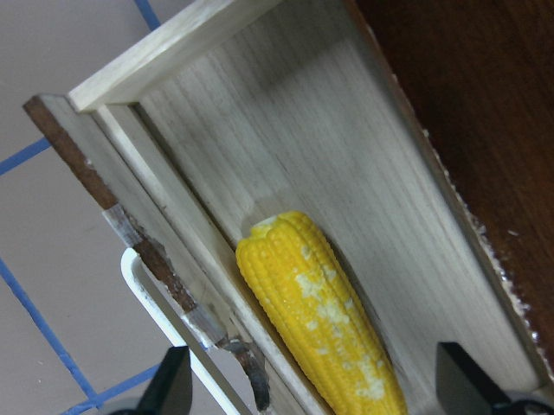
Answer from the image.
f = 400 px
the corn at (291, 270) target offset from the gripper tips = Left: 0.7cm, up: 2.1cm, forward: 4.8cm.
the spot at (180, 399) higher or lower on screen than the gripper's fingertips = Lower.
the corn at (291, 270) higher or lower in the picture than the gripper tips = Higher.
